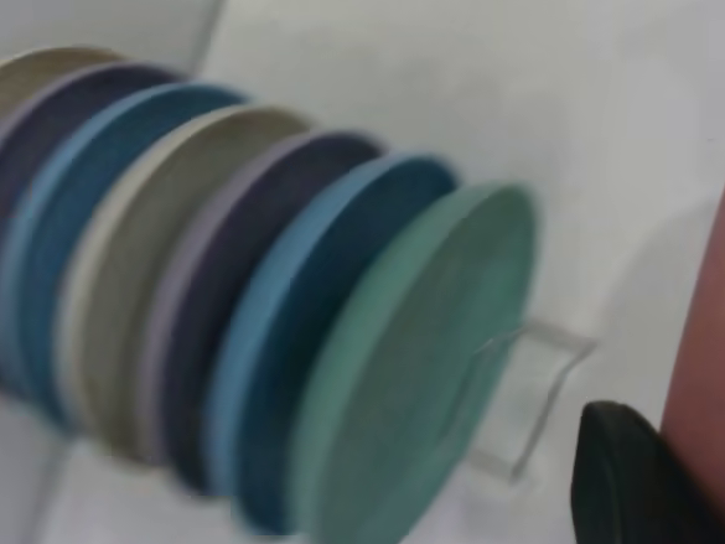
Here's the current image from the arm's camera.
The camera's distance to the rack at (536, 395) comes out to 42cm.
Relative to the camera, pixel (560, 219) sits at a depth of 43cm.
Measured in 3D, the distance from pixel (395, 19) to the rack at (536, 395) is 24cm.
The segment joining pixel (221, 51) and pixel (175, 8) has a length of 4cm.
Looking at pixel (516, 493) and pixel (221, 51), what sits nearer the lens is pixel (516, 493).
